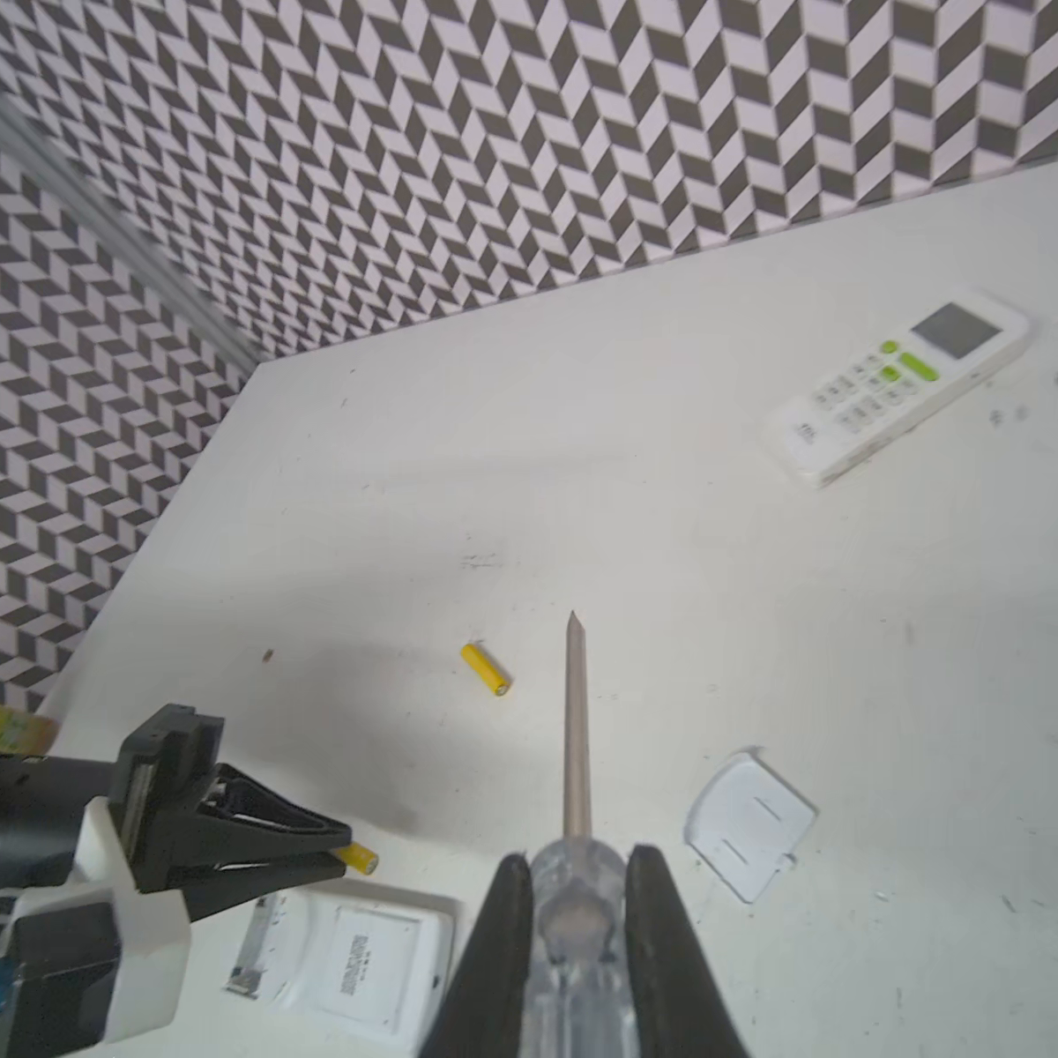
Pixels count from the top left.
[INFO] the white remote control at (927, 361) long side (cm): 15
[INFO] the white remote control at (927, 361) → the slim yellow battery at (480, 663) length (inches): 12
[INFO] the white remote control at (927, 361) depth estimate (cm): 33
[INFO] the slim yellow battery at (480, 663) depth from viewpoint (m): 0.37
